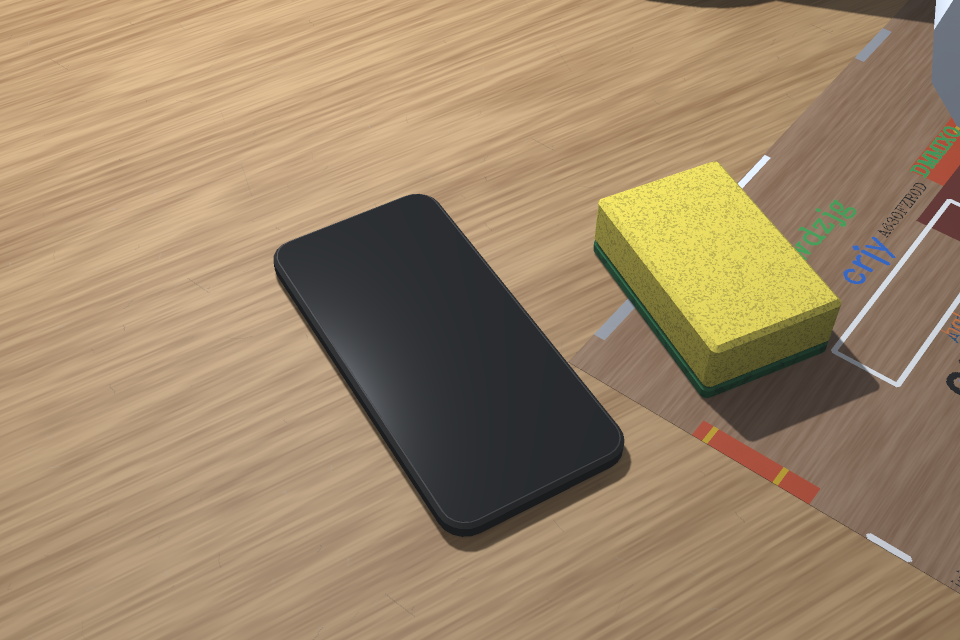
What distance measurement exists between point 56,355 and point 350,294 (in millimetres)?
116

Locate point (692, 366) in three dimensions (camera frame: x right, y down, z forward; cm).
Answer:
(8.0, 1.7, 47.1)

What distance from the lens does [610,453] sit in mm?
447

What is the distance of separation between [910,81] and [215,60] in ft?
1.095

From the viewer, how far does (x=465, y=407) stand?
0.460 m

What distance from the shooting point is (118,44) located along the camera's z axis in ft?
2.007

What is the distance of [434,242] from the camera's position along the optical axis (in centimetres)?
51.5

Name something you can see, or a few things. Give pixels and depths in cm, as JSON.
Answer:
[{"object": "phone", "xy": [447, 364], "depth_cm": 47.3}]

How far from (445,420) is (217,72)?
9.40 inches

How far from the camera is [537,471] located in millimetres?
442

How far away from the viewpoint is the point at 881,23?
2.064 ft

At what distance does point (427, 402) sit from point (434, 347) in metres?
0.026

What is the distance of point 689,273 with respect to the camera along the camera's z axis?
1.557ft

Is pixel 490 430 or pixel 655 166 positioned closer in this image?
pixel 490 430

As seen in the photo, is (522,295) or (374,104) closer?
(522,295)

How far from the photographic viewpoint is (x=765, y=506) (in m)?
0.443

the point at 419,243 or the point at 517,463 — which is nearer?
the point at 517,463

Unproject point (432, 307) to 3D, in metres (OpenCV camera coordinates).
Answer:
(-0.019, -0.005, 0.491)
